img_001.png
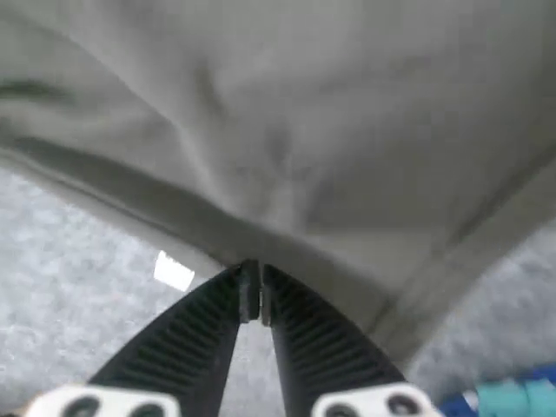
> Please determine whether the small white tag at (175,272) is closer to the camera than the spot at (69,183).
no
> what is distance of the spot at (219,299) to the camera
approximately 4.4 in
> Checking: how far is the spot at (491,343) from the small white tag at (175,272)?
approximately 5.6 in
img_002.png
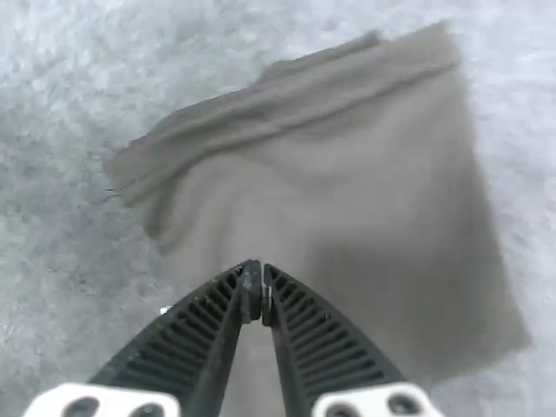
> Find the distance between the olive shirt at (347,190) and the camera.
approximately 8.2 in
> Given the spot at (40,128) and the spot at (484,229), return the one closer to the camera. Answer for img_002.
the spot at (40,128)
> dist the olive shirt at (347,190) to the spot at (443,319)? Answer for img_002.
approximately 3.5 in
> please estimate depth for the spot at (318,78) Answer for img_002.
approximately 7.8 in
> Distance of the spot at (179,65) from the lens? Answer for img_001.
approximately 4.7 in
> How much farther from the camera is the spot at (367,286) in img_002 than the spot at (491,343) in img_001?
1.5 in
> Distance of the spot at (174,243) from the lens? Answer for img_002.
approximately 7.5 in
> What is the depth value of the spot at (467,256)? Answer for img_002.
approximately 8.5 in
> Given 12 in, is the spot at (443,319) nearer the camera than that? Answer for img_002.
yes
